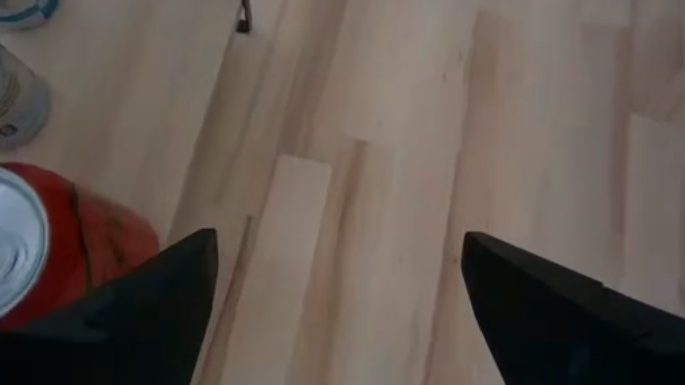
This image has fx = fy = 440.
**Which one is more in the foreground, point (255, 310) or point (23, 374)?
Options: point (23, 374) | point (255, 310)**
point (23, 374)

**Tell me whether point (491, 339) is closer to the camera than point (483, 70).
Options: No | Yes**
Yes

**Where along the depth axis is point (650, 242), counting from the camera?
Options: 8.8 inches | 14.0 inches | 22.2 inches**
14.0 inches

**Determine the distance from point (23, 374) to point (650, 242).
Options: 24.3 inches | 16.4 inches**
16.4 inches

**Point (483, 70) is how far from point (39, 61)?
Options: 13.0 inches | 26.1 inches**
13.0 inches

